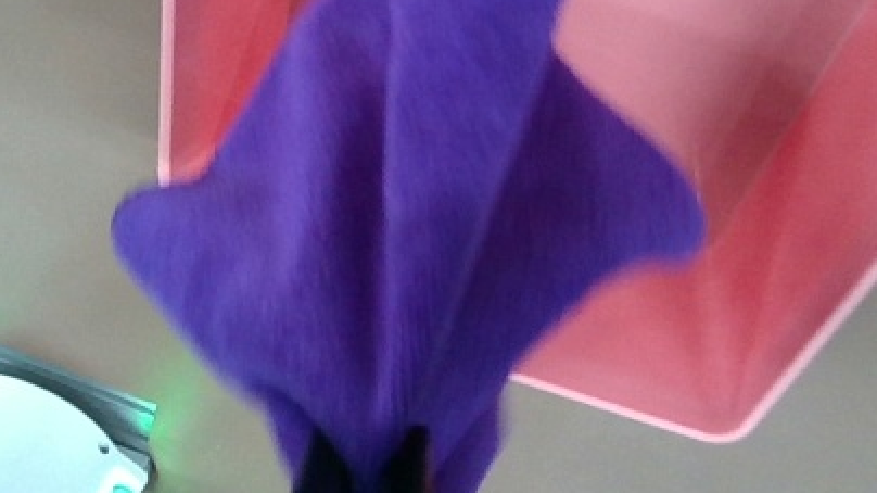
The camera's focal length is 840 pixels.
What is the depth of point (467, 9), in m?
0.159
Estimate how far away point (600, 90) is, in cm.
36.3
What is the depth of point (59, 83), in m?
0.423
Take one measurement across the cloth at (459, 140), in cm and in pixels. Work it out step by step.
Real size ≈ 8.5 cm
Endpoints: (311, 6), (607, 274)
Size in the image = √((607 - 311)² + (274 - 6)²) = 399 px
